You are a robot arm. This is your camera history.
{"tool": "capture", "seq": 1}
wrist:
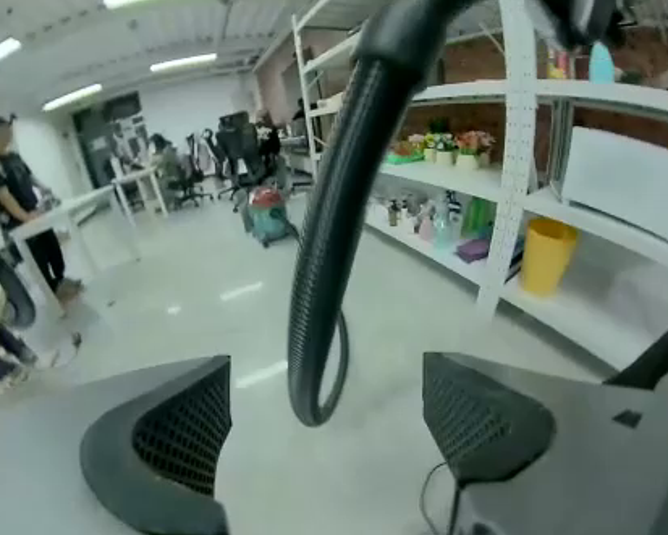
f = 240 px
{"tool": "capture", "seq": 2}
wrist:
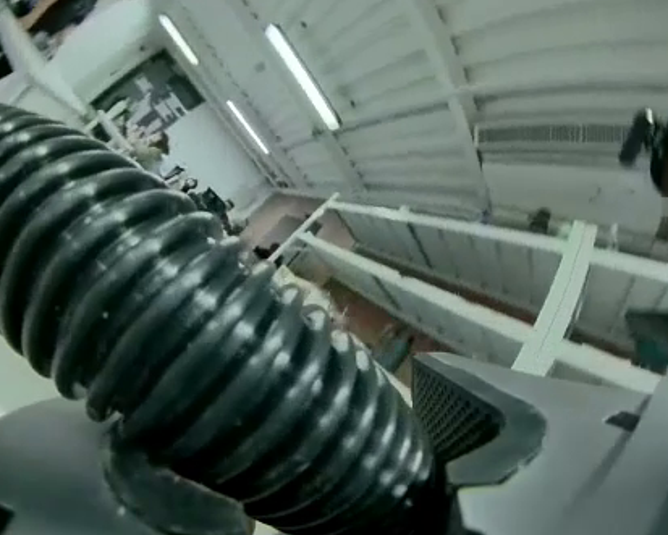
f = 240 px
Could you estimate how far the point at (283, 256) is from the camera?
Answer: 2.32m
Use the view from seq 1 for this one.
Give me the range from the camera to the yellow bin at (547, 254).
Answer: 0.81m
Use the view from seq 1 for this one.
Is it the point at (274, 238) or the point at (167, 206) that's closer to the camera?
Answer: the point at (274, 238)
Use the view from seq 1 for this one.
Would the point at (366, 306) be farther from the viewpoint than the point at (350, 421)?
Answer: yes
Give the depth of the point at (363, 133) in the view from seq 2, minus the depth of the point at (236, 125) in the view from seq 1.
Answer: 0.42m
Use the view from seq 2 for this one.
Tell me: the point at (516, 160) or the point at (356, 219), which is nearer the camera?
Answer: the point at (516, 160)
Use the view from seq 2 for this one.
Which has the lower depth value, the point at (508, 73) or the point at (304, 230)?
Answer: the point at (508, 73)
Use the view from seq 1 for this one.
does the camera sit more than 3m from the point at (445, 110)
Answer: no
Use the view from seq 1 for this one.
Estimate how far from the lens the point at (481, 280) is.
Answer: 1.15m
